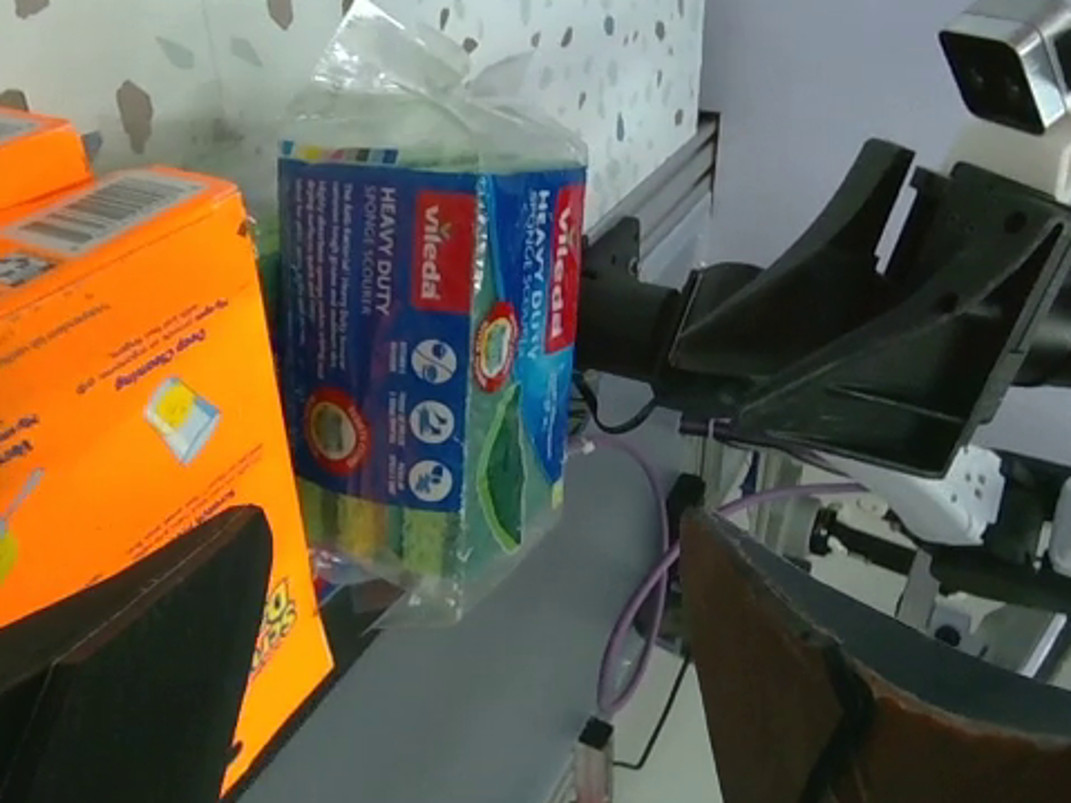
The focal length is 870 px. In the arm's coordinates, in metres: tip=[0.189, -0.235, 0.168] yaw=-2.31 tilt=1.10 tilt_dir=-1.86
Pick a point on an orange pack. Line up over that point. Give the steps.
Orange pack: pixel (36, 390)
Spot straight below the gripper: (164, 415)
Offset right in the picture ~ -0.026 m
Offset up in the picture ~ 0.017 m
Picture right, in the arm's axes = (cos(yaw), sin(yaw)) = (cos(-2.31), sin(-2.31)) = (-0.674, -0.739)
Picture up, in the arm's axes = (-sin(yaw), cos(yaw)) = (0.739, -0.674)
Move = offset right * picture right + offset up * picture up = -0.026 * (-0.674, -0.739) + 0.017 * (0.739, -0.674) = (0.030, 0.008) m
New position = tip + move = (0.189, -0.235) + (0.030, 0.008) = (0.219, -0.227) m
Distance to move = sqrt(0.030**2 + 0.008**2) = 0.031 m
Lined up before the move (within 0.02 m)? 0.031 >= 0.02, so no
